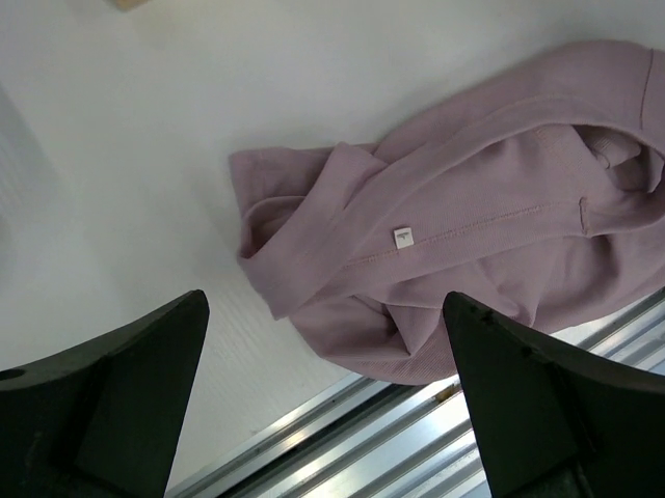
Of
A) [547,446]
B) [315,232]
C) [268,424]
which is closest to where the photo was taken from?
[547,446]

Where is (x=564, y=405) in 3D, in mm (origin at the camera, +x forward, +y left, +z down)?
(76, -44, 29)

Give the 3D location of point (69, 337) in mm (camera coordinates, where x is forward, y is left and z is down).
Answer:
(282, 187, 60)

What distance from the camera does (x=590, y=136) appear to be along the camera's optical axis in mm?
274

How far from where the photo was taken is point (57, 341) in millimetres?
282

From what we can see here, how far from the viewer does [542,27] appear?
1.014 ft

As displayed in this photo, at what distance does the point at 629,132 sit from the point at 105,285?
368 millimetres

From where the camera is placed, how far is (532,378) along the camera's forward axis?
8.9 cm

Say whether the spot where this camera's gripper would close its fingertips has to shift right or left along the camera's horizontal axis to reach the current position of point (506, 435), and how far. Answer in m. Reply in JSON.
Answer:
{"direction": "right", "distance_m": 0.046}

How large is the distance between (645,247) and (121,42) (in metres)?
0.398

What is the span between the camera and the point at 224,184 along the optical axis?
290 mm

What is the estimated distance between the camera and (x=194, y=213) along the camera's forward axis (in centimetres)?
28.9

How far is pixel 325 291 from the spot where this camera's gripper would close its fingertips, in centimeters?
11.8

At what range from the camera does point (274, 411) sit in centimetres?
29.4

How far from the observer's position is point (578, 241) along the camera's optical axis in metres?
0.286

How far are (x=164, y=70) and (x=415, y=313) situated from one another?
0.806ft

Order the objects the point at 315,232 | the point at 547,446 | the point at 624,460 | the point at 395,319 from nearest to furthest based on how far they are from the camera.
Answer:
the point at 624,460 < the point at 547,446 < the point at 315,232 < the point at 395,319

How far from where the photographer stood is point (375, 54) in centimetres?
29.9

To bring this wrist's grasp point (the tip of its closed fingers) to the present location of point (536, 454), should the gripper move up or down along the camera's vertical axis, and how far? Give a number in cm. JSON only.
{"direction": "down", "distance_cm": 2.5}

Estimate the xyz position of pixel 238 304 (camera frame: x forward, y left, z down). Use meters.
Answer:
(0.291, 0.069, 0.037)

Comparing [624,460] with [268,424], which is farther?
[268,424]

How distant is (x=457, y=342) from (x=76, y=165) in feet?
0.923

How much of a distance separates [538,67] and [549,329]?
0.187m

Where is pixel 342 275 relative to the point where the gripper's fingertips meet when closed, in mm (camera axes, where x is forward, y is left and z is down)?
(115, -7, -5)

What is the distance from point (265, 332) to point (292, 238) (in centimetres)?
8.4

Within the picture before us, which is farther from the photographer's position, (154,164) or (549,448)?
(154,164)

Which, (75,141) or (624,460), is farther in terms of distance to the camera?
(75,141)
